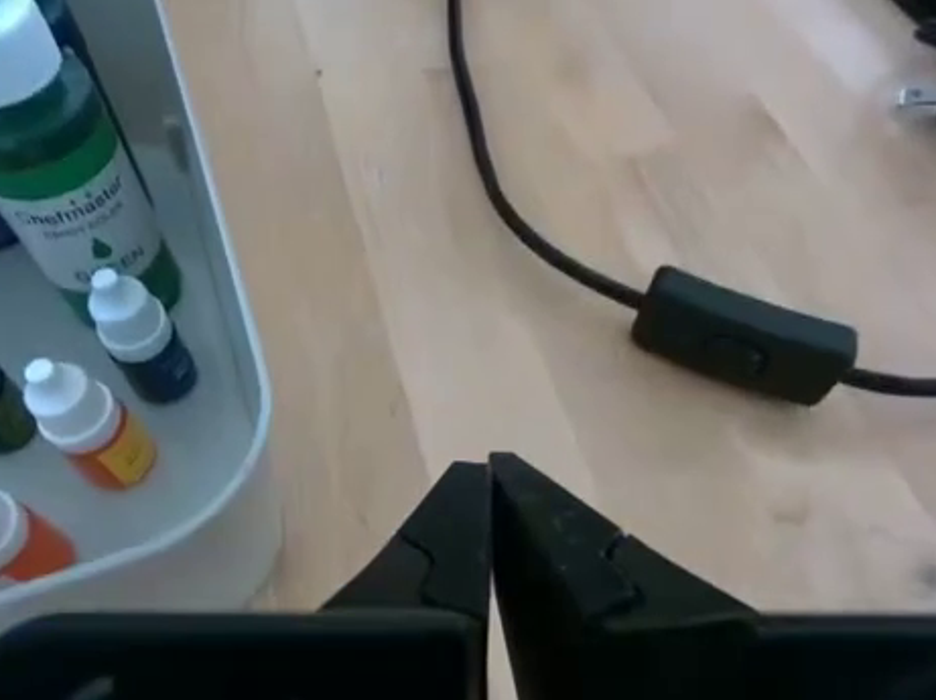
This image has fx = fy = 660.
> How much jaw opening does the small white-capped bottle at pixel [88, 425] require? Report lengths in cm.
2
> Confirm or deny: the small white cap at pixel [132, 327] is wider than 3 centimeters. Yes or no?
no
